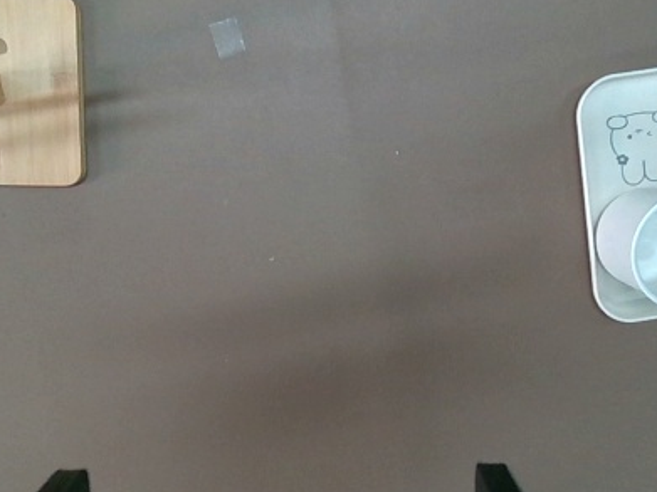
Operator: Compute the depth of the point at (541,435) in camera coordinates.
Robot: The range from the camera to the point at (541,435) is 60.4 cm.
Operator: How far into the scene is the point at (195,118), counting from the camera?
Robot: From the viewpoint of this photo, the point at (195,118) is 55.7 cm away.
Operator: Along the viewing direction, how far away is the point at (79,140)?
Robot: The distance from the camera to the point at (79,140) is 55.1 cm.
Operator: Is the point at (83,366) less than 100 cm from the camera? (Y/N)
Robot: Y
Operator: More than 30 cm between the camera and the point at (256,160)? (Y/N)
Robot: Y
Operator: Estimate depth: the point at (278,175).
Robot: The camera sees the point at (278,175) at a depth of 56.5 cm.
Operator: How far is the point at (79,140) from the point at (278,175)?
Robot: Between the point at (79,140) and the point at (278,175), the distance is 17.1 cm.
